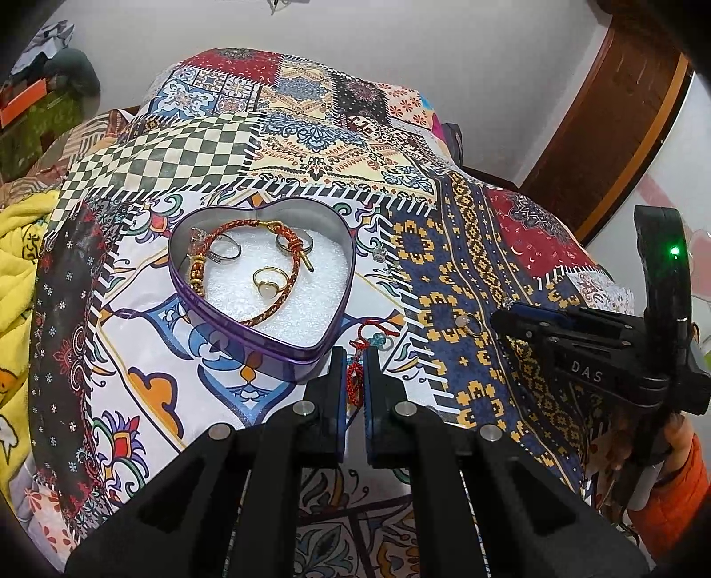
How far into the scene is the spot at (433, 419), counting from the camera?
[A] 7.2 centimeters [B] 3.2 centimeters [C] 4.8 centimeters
A
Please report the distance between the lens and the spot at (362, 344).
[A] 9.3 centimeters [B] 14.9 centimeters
B
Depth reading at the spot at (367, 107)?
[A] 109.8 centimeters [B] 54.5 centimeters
B
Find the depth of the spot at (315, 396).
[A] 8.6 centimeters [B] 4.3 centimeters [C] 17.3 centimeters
A
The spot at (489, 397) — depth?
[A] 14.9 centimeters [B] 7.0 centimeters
A
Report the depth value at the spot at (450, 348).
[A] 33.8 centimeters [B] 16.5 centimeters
B
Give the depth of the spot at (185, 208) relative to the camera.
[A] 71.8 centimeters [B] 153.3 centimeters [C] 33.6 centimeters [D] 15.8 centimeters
D
